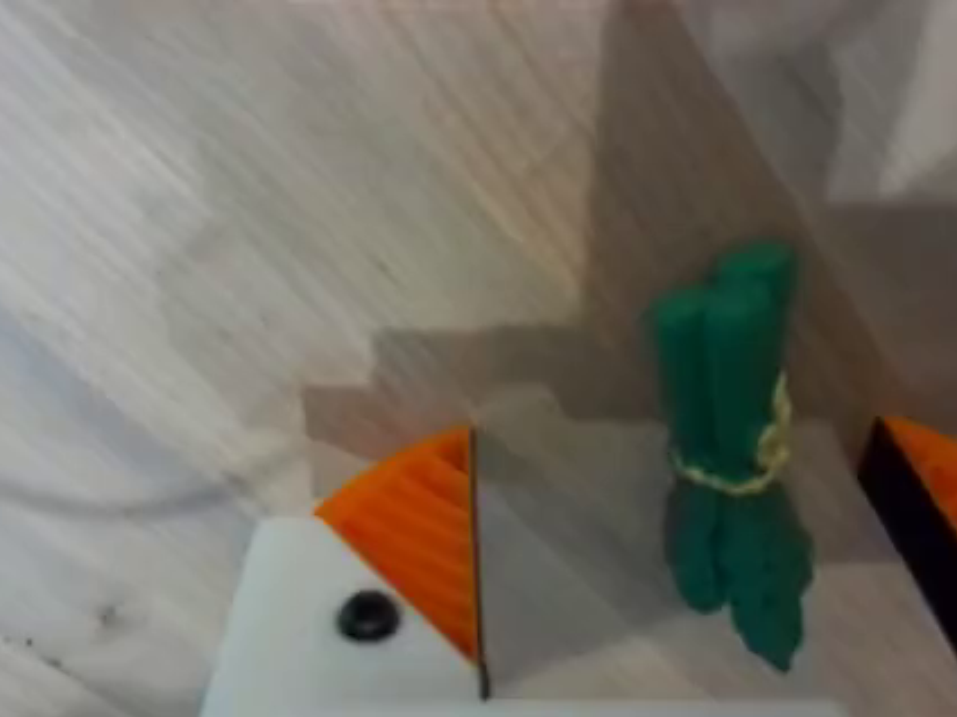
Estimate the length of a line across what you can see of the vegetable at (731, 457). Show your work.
Physical span: about 2.5 cm
Opposite edges: (671, 461), (789, 454)
Span in the image = sqrt((789 - 671)^2 + (461 - 454)^2) = 118 px
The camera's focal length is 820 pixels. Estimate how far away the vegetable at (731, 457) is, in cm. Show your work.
Distance from the camera = focal length * physical span / span in the image = 820 * 2.5 / 118 = 17.4 cm
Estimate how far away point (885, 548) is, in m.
0.218
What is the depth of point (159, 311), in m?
0.178
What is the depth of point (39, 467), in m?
0.199
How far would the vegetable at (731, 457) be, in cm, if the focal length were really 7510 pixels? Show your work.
Distance from the camera = focal length * physical span / span in the image = 7510 * 2.5 / 118 = 159.1 cm
